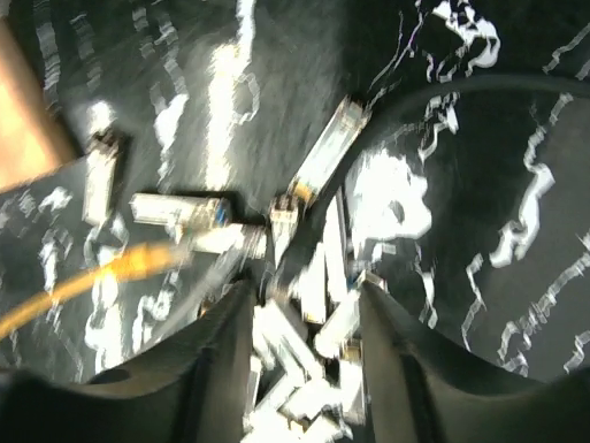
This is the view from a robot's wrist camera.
Judging by eye, the surface at <250, 182> is 233mm from the camera.
In the real scene, the surface at <322, 29> and the surface at <418, 357> are separated by 151mm, point to point.
The estimated depth of the plugs near <296, 412> from the camera is 290mm.
